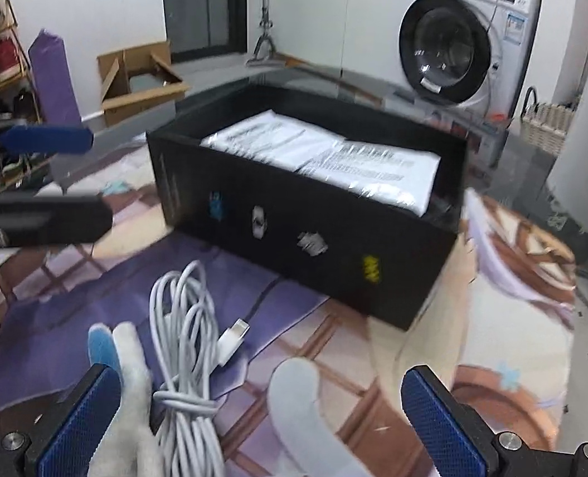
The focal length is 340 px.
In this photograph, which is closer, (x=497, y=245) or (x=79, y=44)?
(x=497, y=245)

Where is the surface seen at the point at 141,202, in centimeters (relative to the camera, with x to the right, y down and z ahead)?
(-12.0, -3.0, 25.3)

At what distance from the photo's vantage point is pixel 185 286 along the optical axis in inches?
6.24

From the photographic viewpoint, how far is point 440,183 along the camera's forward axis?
0.235m

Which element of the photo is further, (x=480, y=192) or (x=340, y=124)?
(x=480, y=192)

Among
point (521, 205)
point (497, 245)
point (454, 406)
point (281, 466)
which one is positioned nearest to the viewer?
point (454, 406)

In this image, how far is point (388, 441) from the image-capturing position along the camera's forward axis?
13.4 centimetres

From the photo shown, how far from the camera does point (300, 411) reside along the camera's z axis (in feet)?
0.470

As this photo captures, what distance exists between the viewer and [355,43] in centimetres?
164.2

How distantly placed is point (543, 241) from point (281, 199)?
10.06 inches

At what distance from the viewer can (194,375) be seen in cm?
13.8

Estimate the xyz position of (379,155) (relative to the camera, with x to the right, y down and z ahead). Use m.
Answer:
(0.055, -0.053, 0.209)

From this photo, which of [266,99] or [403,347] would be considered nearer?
[403,347]

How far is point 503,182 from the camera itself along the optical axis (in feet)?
1.112

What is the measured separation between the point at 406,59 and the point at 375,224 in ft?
4.784

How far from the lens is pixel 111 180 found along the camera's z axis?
27.7 cm

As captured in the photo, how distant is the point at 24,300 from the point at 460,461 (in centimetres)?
24.7

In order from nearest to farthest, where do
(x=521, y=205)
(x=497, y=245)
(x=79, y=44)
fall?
(x=497, y=245) < (x=521, y=205) < (x=79, y=44)

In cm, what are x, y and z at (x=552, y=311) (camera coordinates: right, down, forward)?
(19.4, 4.7, 19.7)

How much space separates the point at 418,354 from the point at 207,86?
2.058 m

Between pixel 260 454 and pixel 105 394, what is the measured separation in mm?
76

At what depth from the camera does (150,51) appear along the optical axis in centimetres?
122.9

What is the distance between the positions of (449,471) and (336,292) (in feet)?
0.414
